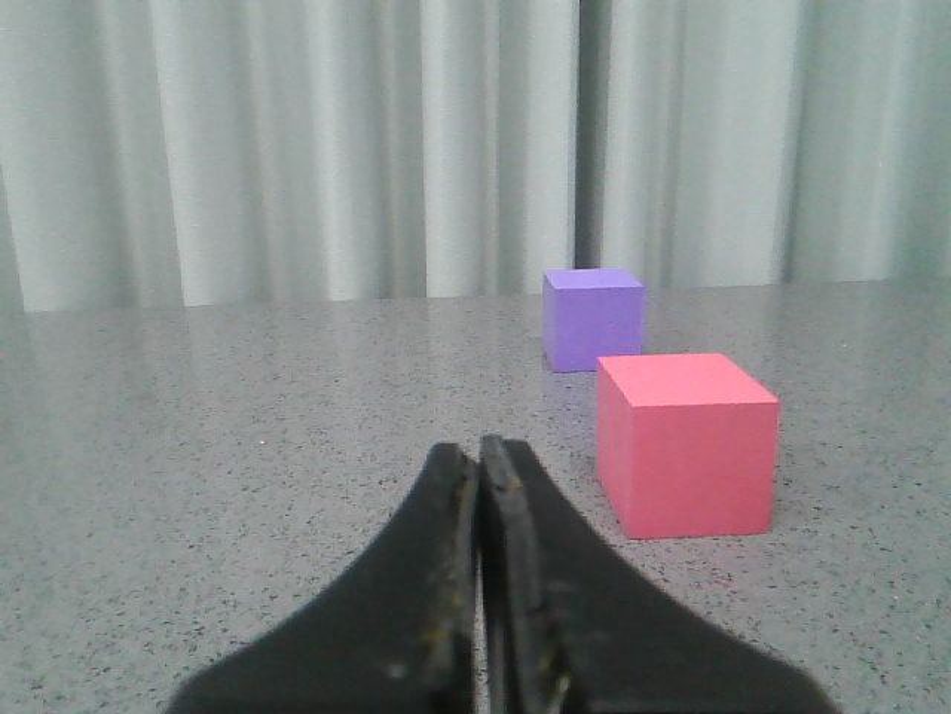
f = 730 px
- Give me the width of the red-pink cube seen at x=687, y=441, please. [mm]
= 80
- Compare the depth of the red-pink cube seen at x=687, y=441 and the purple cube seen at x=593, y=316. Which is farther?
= purple cube
